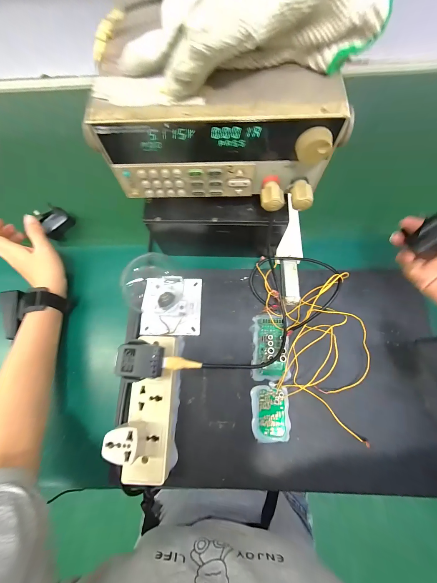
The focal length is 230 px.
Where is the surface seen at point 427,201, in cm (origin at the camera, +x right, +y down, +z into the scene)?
(45.5, -19.6, 50.8)

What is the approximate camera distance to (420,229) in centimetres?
26.5

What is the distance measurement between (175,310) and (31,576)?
0.867ft

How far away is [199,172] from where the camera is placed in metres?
0.236

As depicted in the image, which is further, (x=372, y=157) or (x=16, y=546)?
(x=372, y=157)

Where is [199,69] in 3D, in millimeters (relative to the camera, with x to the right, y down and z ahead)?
(-13, -159, 167)

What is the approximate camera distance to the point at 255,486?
0.293 metres

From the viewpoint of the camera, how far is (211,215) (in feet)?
0.939

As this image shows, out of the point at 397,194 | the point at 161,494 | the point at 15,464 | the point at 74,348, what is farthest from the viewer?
the point at 397,194

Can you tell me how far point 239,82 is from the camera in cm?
20.0

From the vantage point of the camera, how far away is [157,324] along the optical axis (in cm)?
34.9

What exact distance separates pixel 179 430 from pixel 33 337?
0.226 m

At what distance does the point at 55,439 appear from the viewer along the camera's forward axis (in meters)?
0.328

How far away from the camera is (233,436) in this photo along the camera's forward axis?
1.016 feet

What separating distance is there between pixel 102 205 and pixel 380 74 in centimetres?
100.8

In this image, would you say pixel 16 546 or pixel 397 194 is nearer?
pixel 16 546

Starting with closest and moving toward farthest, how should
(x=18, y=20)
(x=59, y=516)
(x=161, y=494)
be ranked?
(x=161, y=494) < (x=59, y=516) < (x=18, y=20)

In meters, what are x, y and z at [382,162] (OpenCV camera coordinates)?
(0.417, -0.330, 0.594)

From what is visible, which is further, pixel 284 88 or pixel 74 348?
pixel 74 348

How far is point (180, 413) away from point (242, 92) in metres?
0.363

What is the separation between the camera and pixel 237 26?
0.152 metres

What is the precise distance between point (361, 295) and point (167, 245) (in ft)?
1.039

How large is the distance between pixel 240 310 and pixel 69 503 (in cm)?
117.1
